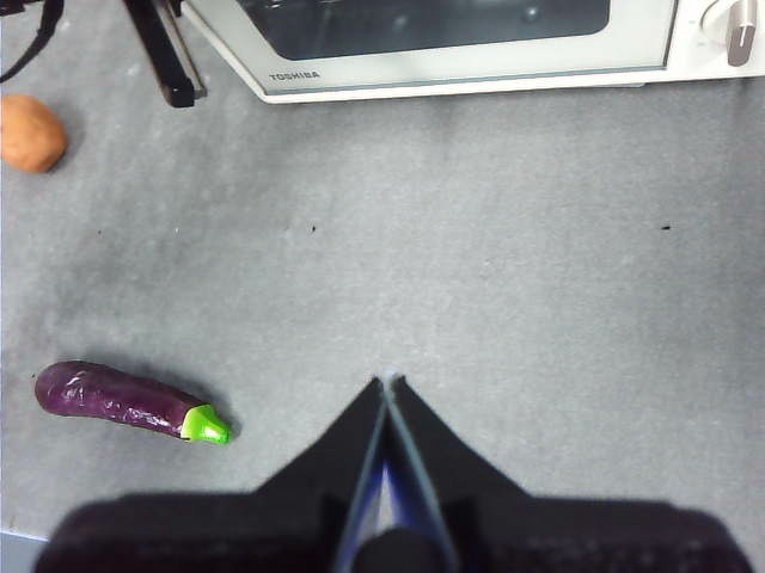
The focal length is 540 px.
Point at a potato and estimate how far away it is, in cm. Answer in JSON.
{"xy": [30, 133], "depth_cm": 50.2}
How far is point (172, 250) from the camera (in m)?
0.458
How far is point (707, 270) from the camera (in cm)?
32.9
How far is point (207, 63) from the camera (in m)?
0.514
